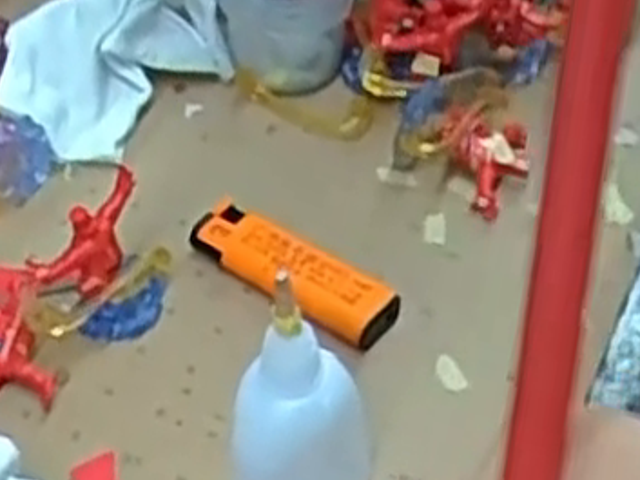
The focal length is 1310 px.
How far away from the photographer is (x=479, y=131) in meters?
0.508

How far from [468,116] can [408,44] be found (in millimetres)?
39

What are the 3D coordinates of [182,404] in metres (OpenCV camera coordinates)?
(-0.046, 0.055, 0.439)

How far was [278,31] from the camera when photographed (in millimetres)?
541

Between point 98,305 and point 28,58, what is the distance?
144 millimetres

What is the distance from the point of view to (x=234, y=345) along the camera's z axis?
45.5cm

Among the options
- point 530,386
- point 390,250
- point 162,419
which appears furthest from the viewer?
point 390,250

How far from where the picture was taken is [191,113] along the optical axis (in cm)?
54.7

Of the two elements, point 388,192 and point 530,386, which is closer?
point 530,386

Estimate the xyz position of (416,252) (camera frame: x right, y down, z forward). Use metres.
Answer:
(0.036, 0.005, 0.488)

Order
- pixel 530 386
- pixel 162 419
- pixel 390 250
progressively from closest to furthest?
pixel 530 386 < pixel 162 419 < pixel 390 250

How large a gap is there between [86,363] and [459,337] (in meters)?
0.131

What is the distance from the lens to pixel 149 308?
0.466 m

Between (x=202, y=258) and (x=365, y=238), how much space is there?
0.063 metres

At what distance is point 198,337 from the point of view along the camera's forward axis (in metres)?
0.463

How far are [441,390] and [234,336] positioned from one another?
0.075m

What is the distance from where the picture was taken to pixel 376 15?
21.32 inches

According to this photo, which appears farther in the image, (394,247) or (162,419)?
(394,247)

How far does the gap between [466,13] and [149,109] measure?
0.451ft

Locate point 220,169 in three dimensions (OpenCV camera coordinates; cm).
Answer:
(-4.1, -2.9, 53.0)

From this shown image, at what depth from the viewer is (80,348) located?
0.455m

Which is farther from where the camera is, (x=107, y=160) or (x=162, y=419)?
(x=107, y=160)

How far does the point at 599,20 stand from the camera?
14.8 cm
